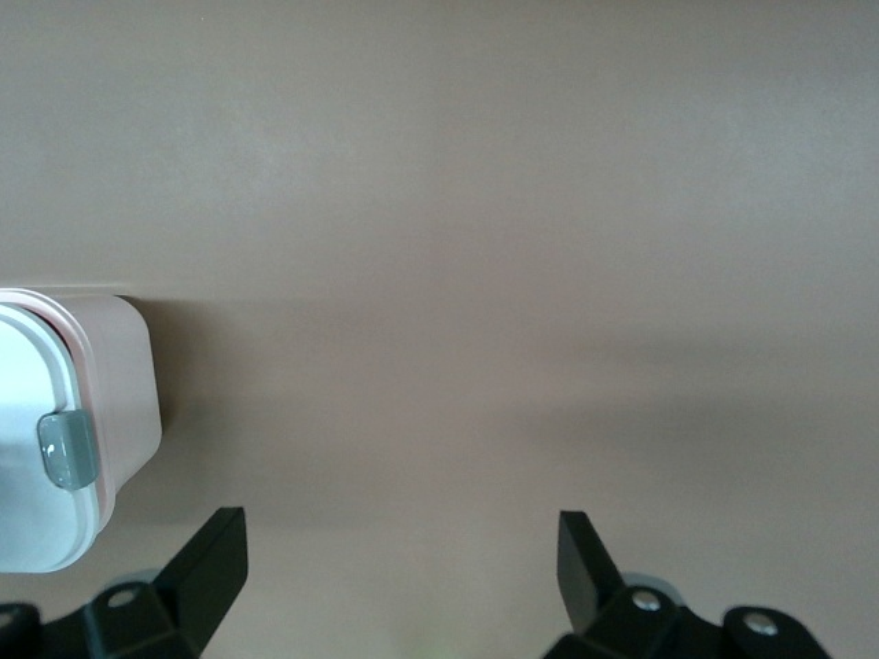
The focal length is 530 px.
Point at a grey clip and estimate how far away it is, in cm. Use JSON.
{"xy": [67, 451], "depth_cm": 43.6}
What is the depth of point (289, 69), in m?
0.520
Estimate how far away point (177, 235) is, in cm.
55.7
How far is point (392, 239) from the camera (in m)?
0.551
